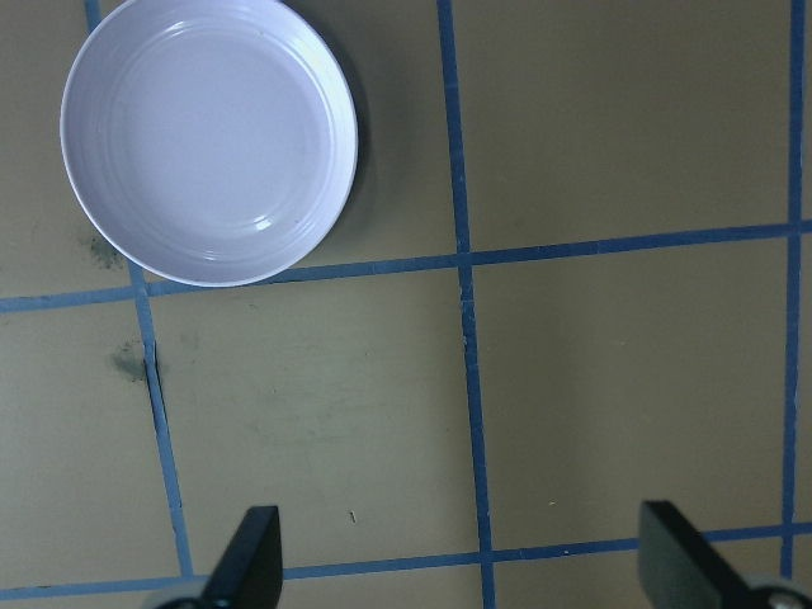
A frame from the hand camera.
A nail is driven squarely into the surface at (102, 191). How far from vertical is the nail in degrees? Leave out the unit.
38
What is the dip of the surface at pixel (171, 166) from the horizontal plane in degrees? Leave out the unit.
2
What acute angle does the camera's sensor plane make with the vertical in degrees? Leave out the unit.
80
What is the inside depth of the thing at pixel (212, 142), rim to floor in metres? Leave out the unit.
0.022
